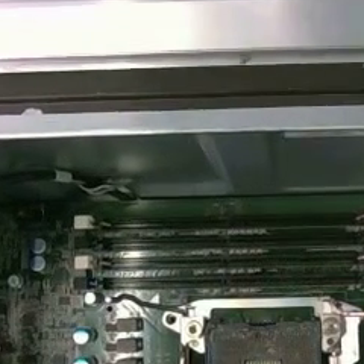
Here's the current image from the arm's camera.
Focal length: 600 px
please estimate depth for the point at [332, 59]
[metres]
Roughly 0.341m.

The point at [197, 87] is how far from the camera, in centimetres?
Looks like 17.2cm.

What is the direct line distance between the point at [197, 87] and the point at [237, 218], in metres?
About 0.149m, straight-line.

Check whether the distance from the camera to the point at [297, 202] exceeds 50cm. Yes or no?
No

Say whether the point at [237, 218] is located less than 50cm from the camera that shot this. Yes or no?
Yes

